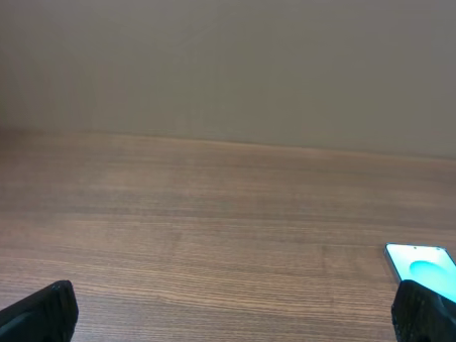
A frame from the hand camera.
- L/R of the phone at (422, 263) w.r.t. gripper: Right.
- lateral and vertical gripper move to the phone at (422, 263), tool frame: 7.9 inches to the right; 6.4 inches down.
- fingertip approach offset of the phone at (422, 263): 8.2 inches.
